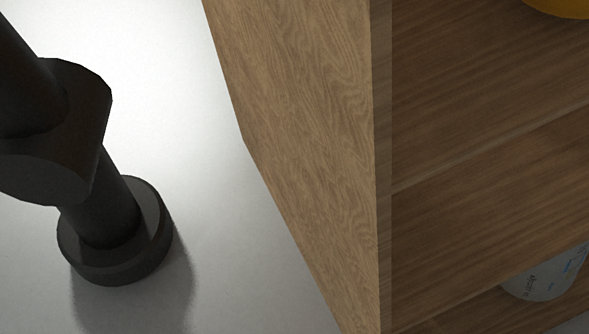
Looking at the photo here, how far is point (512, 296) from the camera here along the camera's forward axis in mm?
618

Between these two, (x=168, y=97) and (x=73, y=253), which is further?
(x=168, y=97)

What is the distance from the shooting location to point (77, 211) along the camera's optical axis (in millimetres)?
585

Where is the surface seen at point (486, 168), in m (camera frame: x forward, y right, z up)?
(0.486, 0.118, -0.001)

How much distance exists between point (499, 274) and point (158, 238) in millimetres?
302

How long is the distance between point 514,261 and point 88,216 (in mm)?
314

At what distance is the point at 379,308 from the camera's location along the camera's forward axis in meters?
0.398

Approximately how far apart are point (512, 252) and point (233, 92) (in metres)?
0.269

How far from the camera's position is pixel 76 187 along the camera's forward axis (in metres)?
0.526

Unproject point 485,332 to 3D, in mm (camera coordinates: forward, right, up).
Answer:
(605, 146, -127)

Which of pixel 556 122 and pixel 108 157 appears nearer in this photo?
pixel 556 122

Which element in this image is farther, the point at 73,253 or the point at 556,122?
the point at 73,253

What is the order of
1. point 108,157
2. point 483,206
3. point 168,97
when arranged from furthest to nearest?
1. point 168,97
2. point 108,157
3. point 483,206

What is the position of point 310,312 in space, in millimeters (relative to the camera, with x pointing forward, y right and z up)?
(635, 13, -117)

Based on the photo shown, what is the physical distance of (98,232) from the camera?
0.615m

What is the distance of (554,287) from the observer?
1.919 feet

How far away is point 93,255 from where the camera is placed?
0.642 metres

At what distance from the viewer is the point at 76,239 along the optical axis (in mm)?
652

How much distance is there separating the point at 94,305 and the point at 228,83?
0.217m

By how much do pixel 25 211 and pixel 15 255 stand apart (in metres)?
0.043

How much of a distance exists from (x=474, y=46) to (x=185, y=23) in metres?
0.525

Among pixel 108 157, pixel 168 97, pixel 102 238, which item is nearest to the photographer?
pixel 108 157

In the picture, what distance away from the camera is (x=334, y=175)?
1.177ft
